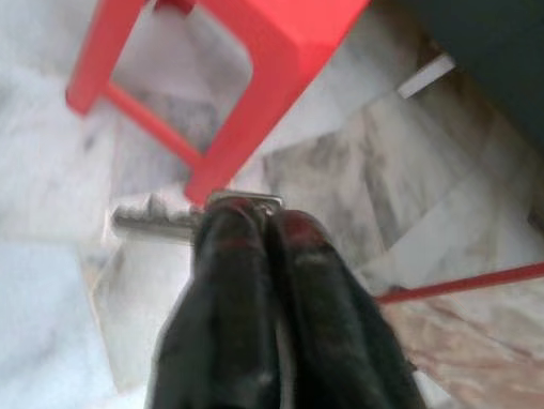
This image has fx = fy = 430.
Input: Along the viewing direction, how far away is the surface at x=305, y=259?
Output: 7.0 centimeters
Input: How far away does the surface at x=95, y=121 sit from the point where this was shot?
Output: 80.4 centimeters
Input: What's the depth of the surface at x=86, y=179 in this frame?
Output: 76.7 centimeters
